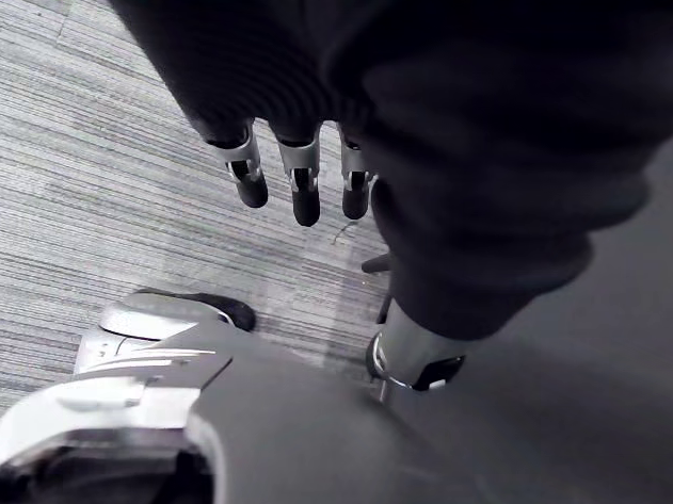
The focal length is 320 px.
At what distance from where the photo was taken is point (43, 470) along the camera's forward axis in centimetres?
6.3

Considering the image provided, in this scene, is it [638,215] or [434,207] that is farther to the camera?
[638,215]

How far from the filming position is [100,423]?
7.1cm

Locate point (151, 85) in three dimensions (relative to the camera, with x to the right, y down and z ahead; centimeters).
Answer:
(-27.4, -24.7, 50.0)

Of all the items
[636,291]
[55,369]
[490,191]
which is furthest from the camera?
[55,369]

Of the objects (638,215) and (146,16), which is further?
(638,215)

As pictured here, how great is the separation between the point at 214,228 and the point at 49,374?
290mm

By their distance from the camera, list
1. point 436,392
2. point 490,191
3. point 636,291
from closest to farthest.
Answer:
point 490,191, point 636,291, point 436,392

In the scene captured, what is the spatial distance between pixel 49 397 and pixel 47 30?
60.9 cm

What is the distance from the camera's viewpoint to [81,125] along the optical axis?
46.9 cm

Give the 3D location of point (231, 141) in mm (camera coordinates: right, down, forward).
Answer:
(-37, -39, 116)

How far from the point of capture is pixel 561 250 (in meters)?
0.066

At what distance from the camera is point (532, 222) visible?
6.1 centimetres

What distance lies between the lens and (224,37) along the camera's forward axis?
6.3cm

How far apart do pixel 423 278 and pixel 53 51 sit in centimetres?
62.9

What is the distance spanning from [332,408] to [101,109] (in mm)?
551

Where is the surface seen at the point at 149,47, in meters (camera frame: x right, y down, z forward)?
(-0.038, -0.042, 0.069)

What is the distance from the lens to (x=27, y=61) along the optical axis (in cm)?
45.0

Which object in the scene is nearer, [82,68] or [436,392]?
[436,392]

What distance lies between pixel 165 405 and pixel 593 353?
0.706 feet

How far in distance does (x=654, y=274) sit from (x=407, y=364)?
0.155m

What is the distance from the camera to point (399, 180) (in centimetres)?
6.8

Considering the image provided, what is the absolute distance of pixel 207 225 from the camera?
51.3cm
